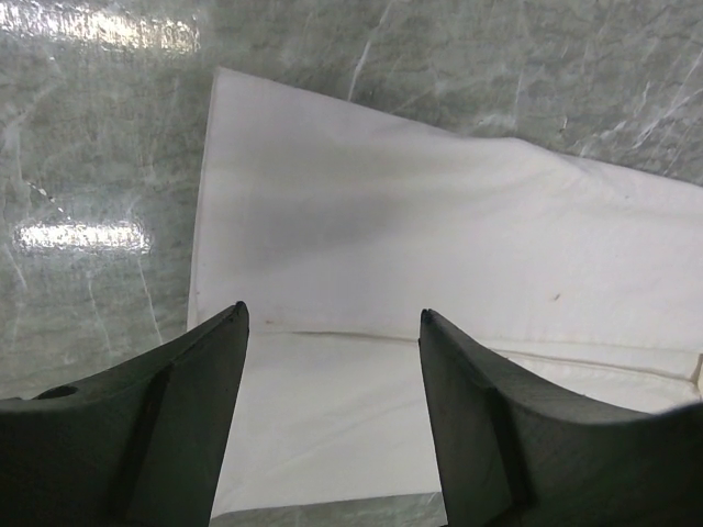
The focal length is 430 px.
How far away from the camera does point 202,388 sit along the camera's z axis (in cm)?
10.5

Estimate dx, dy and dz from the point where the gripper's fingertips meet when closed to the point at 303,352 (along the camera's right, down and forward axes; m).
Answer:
(-0.020, 0.031, 0.091)

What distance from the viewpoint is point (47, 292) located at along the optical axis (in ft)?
0.615

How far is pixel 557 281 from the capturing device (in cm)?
28.0

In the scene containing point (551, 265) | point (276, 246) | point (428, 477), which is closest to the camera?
point (276, 246)

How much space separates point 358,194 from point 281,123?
51 mm

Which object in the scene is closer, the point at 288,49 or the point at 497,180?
the point at 288,49

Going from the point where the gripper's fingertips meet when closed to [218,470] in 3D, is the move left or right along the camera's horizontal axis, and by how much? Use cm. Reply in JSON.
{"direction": "left", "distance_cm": 3.1}

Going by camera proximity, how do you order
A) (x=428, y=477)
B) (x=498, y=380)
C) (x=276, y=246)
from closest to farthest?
(x=498, y=380)
(x=276, y=246)
(x=428, y=477)

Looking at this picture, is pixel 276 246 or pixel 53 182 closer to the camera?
pixel 53 182

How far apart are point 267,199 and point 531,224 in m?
0.156

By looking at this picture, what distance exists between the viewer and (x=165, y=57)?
169 mm

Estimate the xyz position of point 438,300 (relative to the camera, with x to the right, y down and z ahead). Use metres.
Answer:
(0.053, 0.020, 0.256)

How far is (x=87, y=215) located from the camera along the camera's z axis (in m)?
0.181

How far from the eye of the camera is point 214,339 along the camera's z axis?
115 millimetres

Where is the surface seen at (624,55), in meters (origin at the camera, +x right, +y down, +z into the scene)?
(0.151, -0.116, 0.234)

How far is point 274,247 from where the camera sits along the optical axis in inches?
8.35

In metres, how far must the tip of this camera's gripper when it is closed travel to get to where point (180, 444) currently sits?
0.067

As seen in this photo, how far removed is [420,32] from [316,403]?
205 mm

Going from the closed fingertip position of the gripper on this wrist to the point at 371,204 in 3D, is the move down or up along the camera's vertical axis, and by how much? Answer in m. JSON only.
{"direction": "up", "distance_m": 0.049}

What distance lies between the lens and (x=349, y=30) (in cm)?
18.6

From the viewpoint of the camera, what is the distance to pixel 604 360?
32.8 centimetres

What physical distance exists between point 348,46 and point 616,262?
0.756ft

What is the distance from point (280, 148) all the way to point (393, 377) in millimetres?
153

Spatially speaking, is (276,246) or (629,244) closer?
(276,246)

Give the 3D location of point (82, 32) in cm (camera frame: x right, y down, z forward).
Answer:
(-9.9, -8.7, 15.8)

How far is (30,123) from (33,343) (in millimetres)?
97
